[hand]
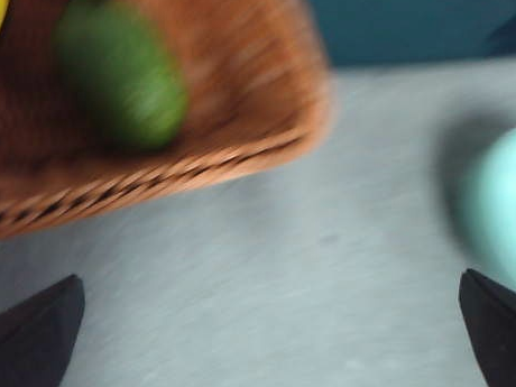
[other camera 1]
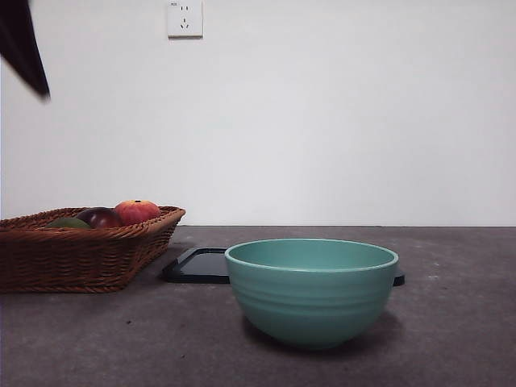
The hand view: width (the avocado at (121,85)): 45 millimetres.
